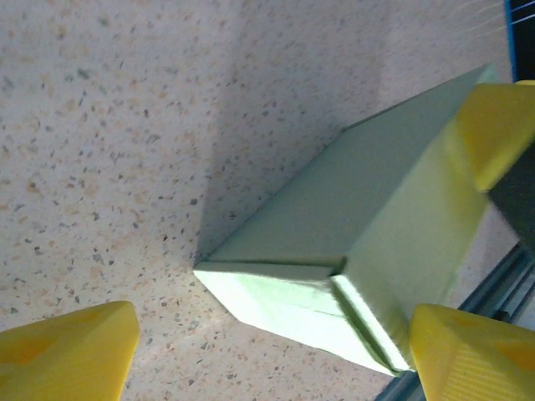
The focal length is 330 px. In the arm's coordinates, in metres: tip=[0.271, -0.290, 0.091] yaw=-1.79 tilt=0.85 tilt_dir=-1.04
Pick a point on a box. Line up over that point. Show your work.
Box: at (284, 292)
Spot straight below the gripper: (164, 278)
Offset right in the picture ≈ 0.015 m
Offset up in the picture ≈ 0.003 m
Picture right, in the arm's axes = (cos(yaw), sin(yaw)) = (cos(-1.79), sin(-1.79)) = (-0.217, -0.976)
Picture up, in the arm's axes = (-sin(yaw), cos(yaw)) = (0.976, -0.217)
Move = offset right × picture right + offset up × picture up = 0.015 × (-0.217, -0.976) + 0.003 × (0.976, -0.217) = (0.000, -0.015) m
New position = tip + move = (0.271, -0.290) + (0.000, -0.015) = (0.271, -0.305) m
Distance to move = √(0.000² + (-0.015)²) = 0.015 m
Lined up to begin with (within 0.02 m)? 0.015 < 0.02, so yes
